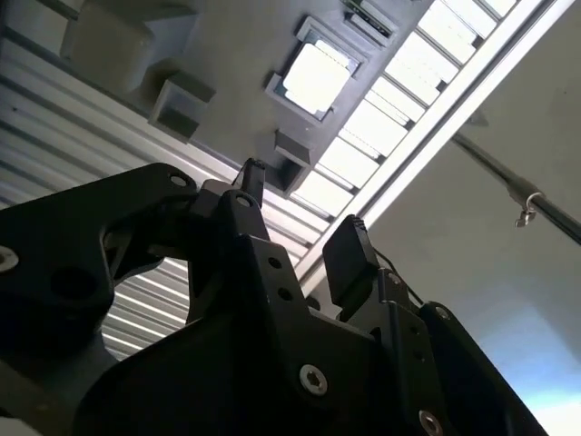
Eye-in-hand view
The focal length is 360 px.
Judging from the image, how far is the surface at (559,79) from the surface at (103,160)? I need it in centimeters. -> 132.6cm
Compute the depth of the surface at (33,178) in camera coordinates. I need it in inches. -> 13.5in
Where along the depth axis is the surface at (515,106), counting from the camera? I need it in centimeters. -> 114.5cm
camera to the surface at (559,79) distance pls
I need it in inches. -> 43.4in
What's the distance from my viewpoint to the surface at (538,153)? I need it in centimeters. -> 123.6cm
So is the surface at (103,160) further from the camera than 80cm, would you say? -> no
